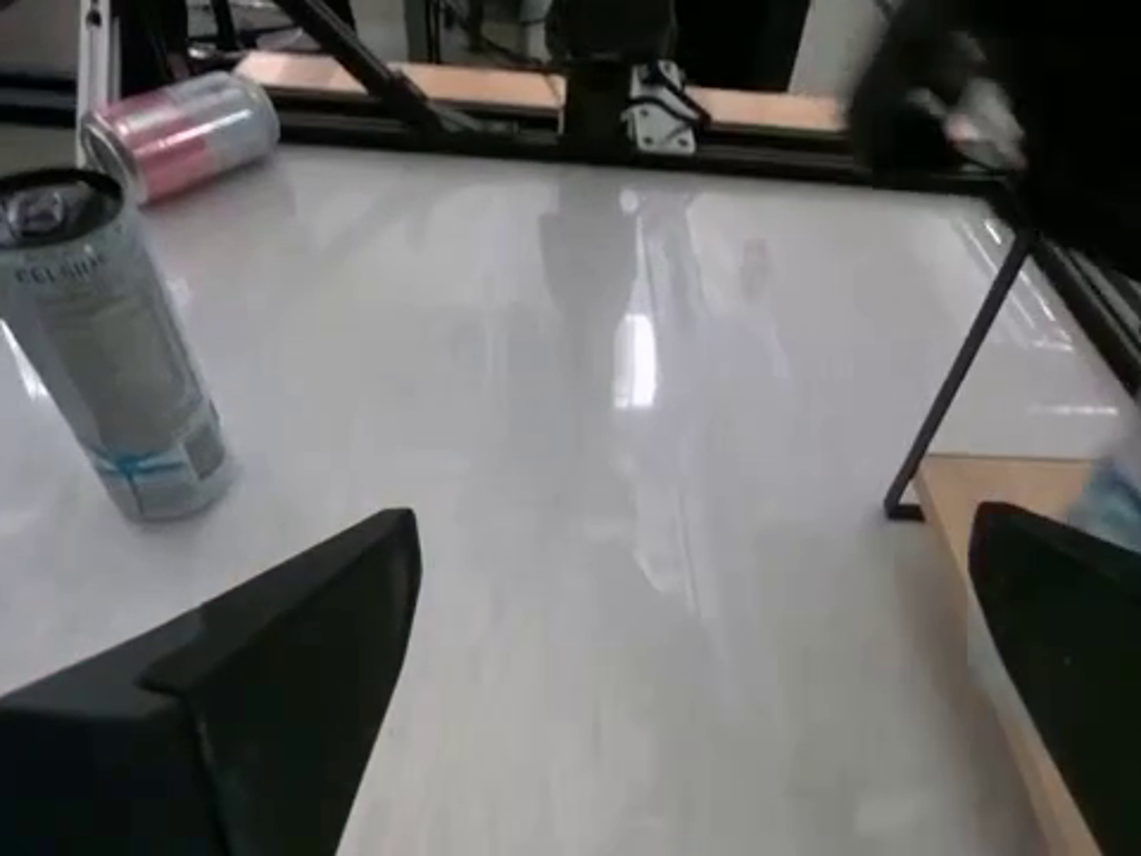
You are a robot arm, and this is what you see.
Seen from the camera, the can near (x=51, y=234) lies at a depth of 27 centimeters.
The maximum extent of the can near (x=51, y=234) is roughly 16 centimeters.
